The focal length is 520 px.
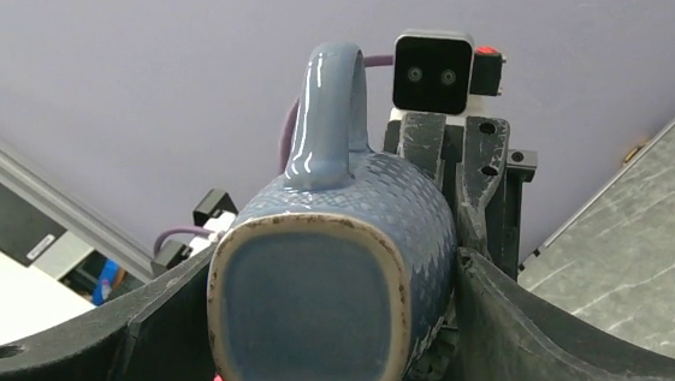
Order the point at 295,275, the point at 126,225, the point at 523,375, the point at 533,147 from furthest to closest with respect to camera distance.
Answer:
1. the point at 126,225
2. the point at 533,147
3. the point at 295,275
4. the point at 523,375

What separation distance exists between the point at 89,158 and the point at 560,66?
2.130 ft

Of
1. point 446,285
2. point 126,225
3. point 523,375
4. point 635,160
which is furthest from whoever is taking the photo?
point 126,225

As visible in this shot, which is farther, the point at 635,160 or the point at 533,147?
the point at 533,147

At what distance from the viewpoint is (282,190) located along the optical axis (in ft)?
0.38

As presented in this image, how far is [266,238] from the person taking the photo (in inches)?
4.08

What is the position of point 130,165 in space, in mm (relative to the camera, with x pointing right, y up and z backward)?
(-286, 35, -735)

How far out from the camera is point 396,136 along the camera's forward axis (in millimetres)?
267

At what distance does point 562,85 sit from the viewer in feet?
2.23

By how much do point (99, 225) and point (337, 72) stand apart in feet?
2.32

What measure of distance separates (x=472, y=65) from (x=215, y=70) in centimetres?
48.5

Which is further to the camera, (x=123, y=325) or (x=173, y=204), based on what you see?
(x=173, y=204)

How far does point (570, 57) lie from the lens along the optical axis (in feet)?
2.19

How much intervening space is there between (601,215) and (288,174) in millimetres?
608

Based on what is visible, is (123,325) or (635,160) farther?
(635,160)

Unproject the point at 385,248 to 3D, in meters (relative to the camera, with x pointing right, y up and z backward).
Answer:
(0.009, -0.011, -0.101)

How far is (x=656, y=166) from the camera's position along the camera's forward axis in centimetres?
60.0

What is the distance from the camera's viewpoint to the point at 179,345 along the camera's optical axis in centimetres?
10.7

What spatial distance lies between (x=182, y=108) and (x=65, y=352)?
67.0 cm

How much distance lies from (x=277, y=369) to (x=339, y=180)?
0.04m

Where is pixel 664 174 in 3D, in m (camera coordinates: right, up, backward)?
(0.377, 0.018, -0.581)

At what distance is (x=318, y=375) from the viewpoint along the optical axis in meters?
0.11

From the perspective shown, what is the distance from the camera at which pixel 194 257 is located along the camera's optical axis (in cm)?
13.3
